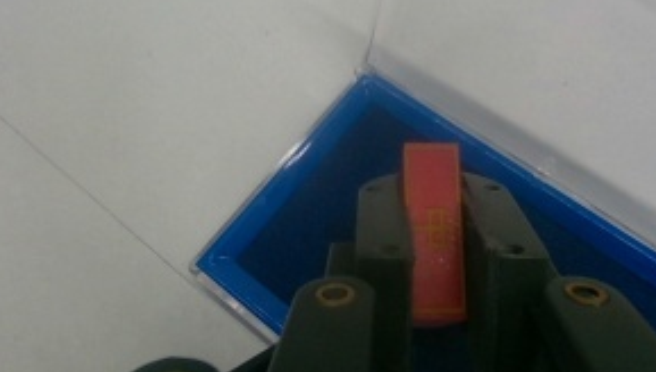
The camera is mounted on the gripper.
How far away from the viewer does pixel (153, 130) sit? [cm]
18.7
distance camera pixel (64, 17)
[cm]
21.3
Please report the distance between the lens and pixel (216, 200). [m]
0.174
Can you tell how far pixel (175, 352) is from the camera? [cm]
15.7
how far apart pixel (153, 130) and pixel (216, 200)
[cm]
3.8
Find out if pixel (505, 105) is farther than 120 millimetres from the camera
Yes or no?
Yes
